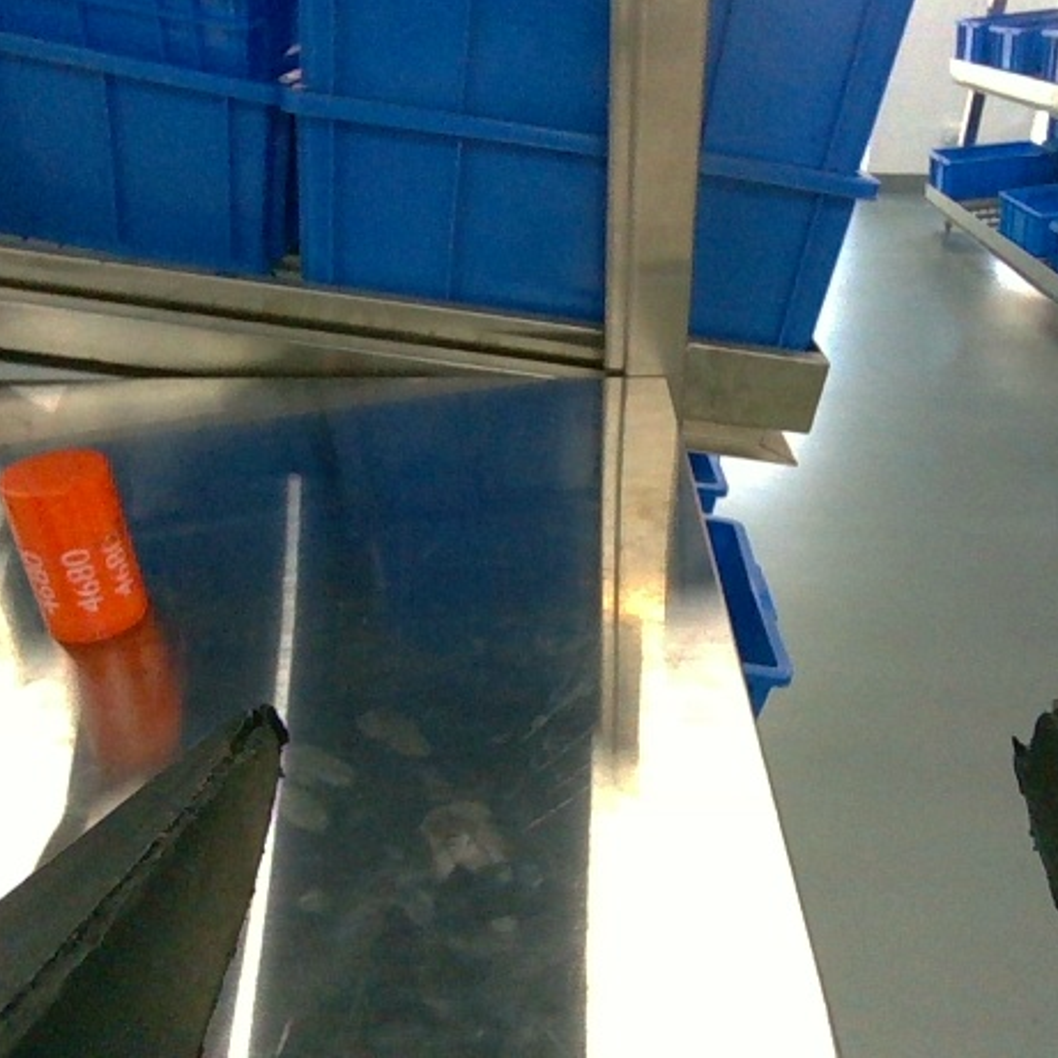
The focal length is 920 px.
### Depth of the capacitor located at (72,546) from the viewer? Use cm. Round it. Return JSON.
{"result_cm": 42}

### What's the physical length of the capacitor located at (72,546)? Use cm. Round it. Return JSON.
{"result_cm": 9}

